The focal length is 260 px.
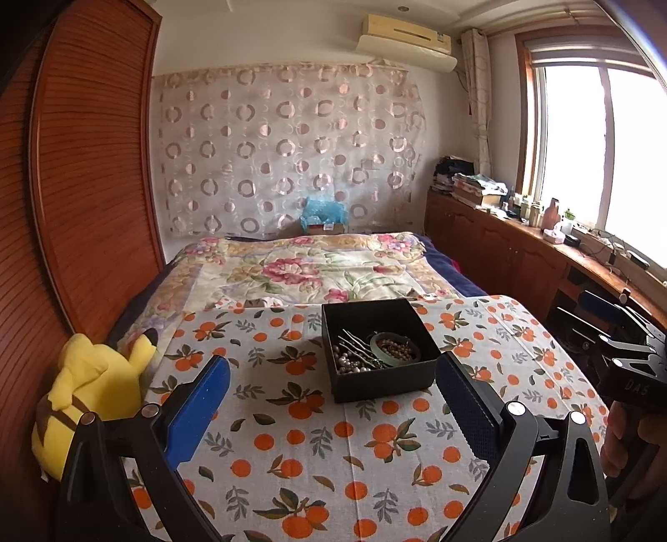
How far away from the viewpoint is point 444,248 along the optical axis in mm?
2016

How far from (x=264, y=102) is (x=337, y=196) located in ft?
3.335

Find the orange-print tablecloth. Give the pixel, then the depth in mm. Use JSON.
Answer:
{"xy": [291, 437], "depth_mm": 235}

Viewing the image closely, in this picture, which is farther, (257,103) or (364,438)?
(257,103)

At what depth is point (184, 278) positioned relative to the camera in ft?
3.224

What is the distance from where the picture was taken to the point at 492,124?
5.126 feet

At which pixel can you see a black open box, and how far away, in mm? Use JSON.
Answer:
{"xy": [377, 377], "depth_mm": 257}

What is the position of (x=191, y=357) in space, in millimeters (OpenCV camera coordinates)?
(-206, 106, 321)

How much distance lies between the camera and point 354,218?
2.168m

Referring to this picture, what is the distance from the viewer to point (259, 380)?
0.981 ft

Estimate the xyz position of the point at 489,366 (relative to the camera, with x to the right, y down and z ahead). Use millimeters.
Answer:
(233, 123, 317)

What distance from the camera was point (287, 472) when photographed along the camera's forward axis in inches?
7.83

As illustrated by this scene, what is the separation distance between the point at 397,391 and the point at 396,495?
12.8 centimetres

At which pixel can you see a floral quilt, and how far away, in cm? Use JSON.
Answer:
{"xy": [300, 271], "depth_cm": 116.9}

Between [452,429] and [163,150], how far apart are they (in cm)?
237.1

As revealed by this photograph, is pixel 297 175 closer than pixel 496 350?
No

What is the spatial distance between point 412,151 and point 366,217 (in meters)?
0.741

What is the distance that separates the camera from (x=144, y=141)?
2.651ft

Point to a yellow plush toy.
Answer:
[91,395]

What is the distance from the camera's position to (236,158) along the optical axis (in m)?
1.751

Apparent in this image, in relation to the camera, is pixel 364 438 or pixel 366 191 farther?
pixel 366 191

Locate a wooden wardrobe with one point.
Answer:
(84, 187)

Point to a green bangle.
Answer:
(385, 337)
